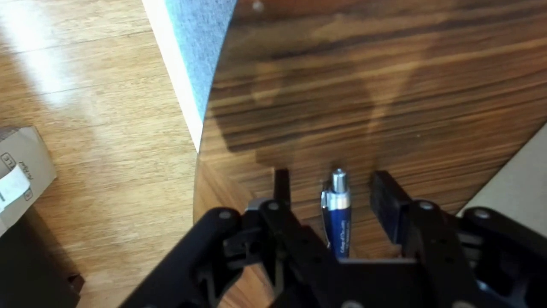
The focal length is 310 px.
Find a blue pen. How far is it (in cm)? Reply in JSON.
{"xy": [340, 229], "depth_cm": 17.0}
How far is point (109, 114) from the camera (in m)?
1.069
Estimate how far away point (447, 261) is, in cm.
8.6
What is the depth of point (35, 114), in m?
1.045
